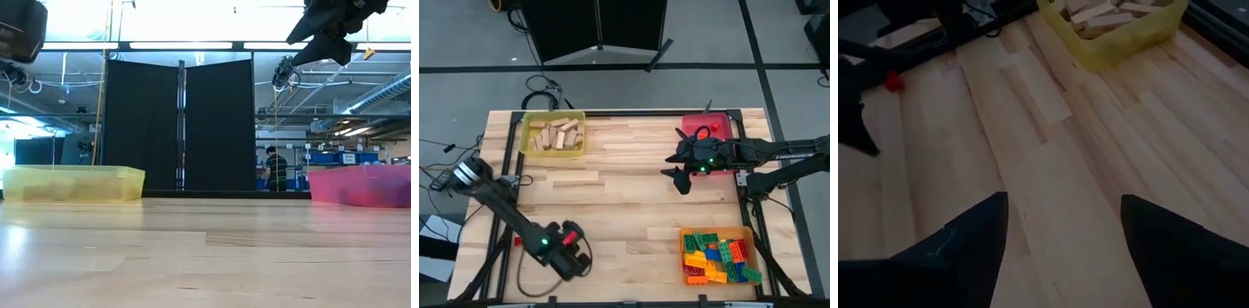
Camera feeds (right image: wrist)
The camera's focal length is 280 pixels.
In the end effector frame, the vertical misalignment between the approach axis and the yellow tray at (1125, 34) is 7.9 centimetres up.
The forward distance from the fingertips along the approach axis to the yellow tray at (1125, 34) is 36.5 centimetres.
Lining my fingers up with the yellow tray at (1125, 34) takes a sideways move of 11.5 centimetres to the right.
